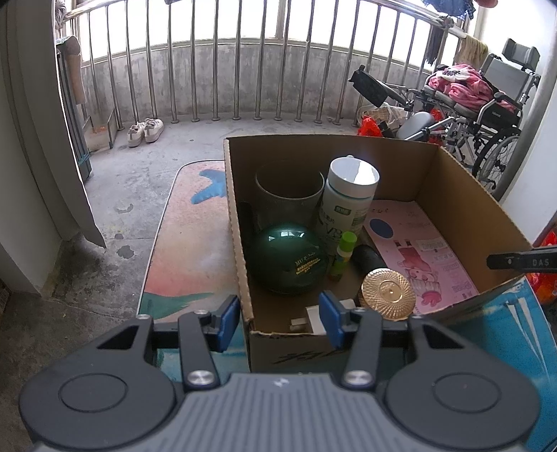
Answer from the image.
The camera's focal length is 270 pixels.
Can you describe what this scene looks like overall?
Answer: An open brown box holding several round and cylindrical items stands on a colourful surface, on what looks like a balcony with a concrete floor. Behind it are a metal railing, a pair of shoes and a folded wheeled item. Black gripper parts show at the bottom and right edges.
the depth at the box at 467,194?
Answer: 31.5 cm
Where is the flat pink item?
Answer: It is lying inside the brown box.
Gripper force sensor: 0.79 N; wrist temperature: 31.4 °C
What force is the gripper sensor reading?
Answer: 0.79 N
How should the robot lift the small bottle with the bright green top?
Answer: Close the fingers gently around its sides and lift it straight up so it clears the items around it.
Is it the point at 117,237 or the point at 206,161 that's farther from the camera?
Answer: The point at 117,237
